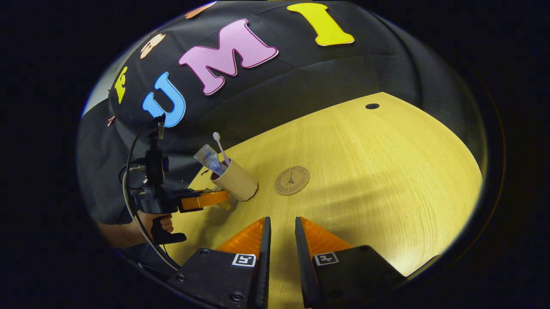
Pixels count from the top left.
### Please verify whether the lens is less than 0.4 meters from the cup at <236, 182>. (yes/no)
yes

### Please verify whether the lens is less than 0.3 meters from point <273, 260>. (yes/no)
yes

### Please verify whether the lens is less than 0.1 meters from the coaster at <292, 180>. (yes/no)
no

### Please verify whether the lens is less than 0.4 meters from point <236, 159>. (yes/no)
no

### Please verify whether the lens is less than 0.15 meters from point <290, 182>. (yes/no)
no

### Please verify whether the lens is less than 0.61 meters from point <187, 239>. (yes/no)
yes

